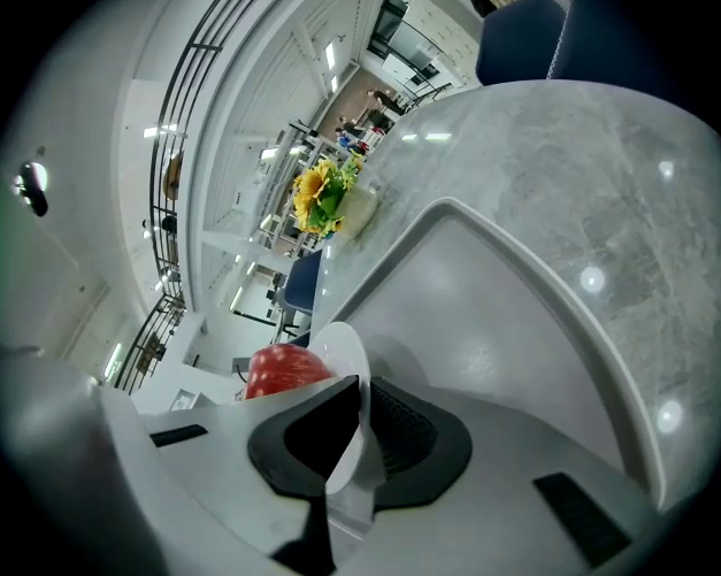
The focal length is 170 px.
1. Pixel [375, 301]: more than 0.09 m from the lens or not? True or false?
true
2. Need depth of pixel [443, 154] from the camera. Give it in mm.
about 217 mm
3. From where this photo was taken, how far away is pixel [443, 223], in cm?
about 15.5 cm
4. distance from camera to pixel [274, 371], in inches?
about 4.5 in
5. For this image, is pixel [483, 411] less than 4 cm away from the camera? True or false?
false
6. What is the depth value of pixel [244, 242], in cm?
about 249.6 cm
